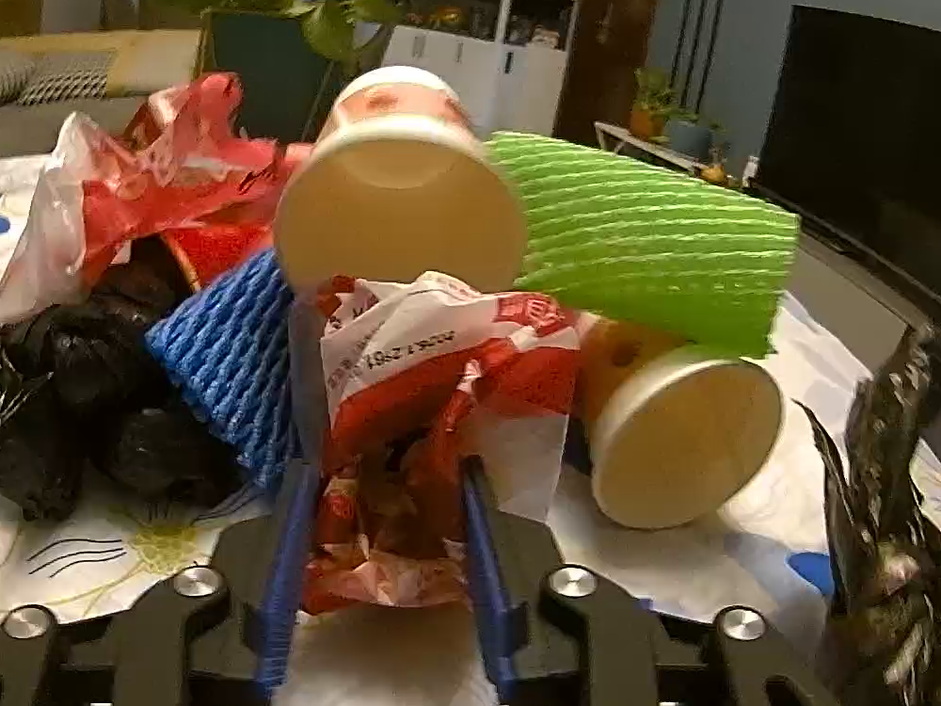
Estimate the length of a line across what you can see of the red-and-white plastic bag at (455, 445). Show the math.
Actual size ≈ 5.1 cm
Edge pixels: (326, 439), (562, 451)
Apparent size = √((562 - 326)² + (451 - 439)²) = 236 px
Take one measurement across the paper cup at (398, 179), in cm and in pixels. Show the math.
Actual size ≈ 5.5 cm
Edge pixels: (290, 180), (506, 179)
Apparent size = √((506 - 290)² + (180 - 179)²) = 216 px
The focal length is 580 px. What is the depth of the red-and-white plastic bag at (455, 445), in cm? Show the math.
Distance from the camera = focal length · actual size / apparent size = 580 · 5.1 / 236 = 12.5 cm
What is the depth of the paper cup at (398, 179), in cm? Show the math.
Distance from the camera = focal length · actual size / apparent size = 580 · 5.5 / 216 = 14.8 cm
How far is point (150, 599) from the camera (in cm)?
7.2
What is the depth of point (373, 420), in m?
0.118
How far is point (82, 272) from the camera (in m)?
0.142
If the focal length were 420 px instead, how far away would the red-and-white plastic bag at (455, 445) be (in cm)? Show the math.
Distance from the camera = focal length · actual size / apparent size = 420 · 5.1 / 236 = 9.1 cm
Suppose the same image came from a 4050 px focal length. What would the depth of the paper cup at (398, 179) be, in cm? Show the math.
Distance from the camera = focal length · actual size / apparent size = 4050 · 5.5 / 216 = 103.1 cm
